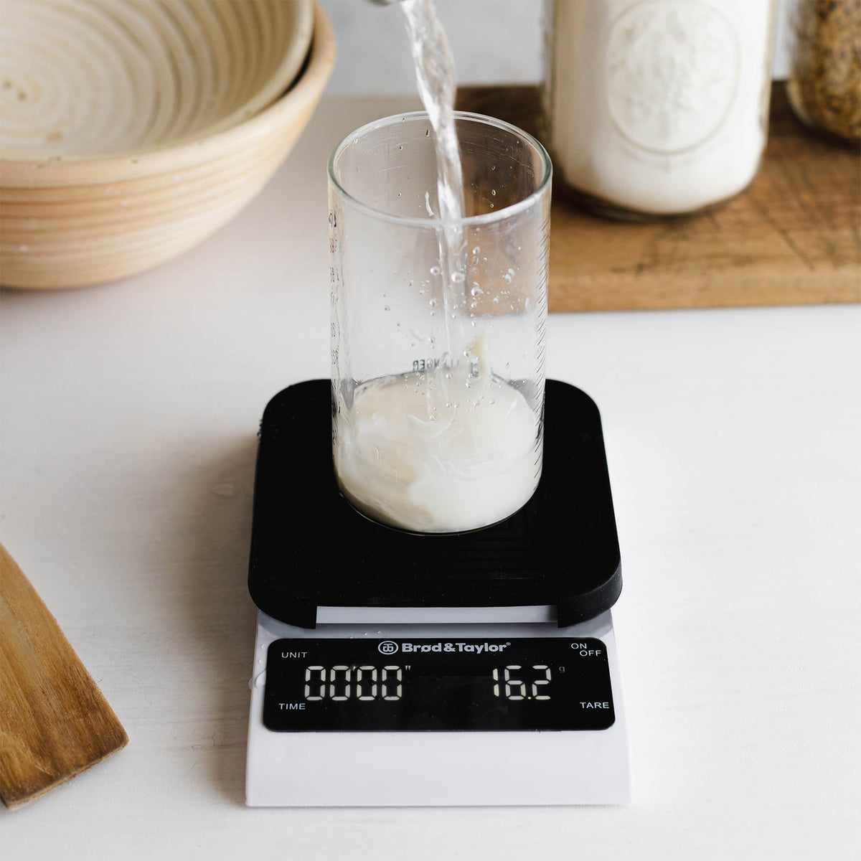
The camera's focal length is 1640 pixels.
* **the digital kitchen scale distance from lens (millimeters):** 473
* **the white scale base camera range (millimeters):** 447
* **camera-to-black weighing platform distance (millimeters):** 468
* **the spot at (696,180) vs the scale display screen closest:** scale display screen
